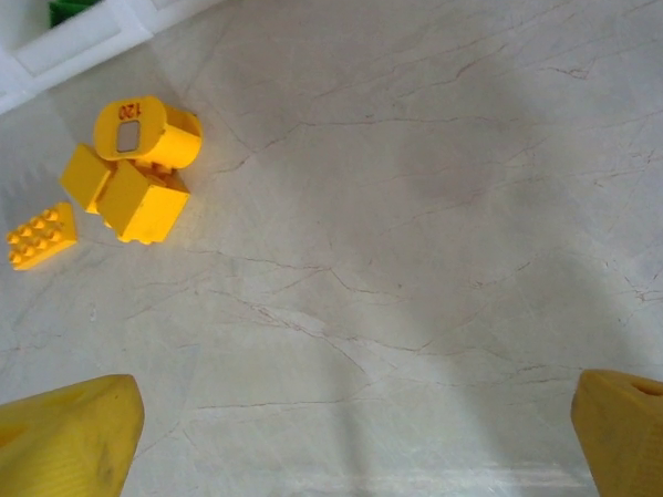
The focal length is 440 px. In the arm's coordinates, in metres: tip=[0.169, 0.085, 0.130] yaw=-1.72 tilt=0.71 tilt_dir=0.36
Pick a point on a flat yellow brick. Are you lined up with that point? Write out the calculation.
Flat yellow brick: pixel (42, 236)
Spot straight below the gripper: (455, 341)
Gap right in the image ≈ -0.300 m
Gap up in the image ≈ 0.068 m
Image right, in the arm's axes = (cos(yaw), sin(yaw)) = (cos(-1.72), sin(-1.72)) = (-0.149, -0.989)
Image up, in the arm's axes = (-sin(yaw), cos(yaw)) = (0.989, -0.149)
Move = gap right × image right + gap up × image up = -0.300 × (-0.149, -0.989) + 0.068 × (0.989, -0.149) = (0.112, 0.287) m
Goal = tip + move = (0.169, 0.085) + (0.112, 0.287) = (0.281, 0.372) m
Length of the move = √(0.112² + 0.287²) = 0.308 m
Lined up (within 0.02 m)? 0.308 ≥ 0.02, so no
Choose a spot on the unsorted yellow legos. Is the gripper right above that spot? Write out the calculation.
Unsorted yellow legos: pixel (141, 200)
Spot straight below the gripper: (455, 341)
Gap right in the image ≈ -0.175 m
Gap up in the image ≈ 0.079 m
Image right, in the arm's axes = (cos(yaw), sin(yaw)) = (cos(-1.72), sin(-1.72)) = (-0.149, -0.989)
Image up, in the arm's axes = (-sin(yaw), cos(yaw)) = (0.989, -0.149)
Move = gap right × image right + gap up × image up = -0.175 × (-0.149, -0.989) + 0.079 × (0.989, -0.149) = (0.104, 0.161) m
Goal = tip + move = (0.169, 0.085) + (0.104, 0.161) = (0.273, 0.246) m
Length of the move = √(0.104² + 0.161²) = 0.192 m
Lined up (within 0.02 m)? 0.192 ≥ 0.02, so no
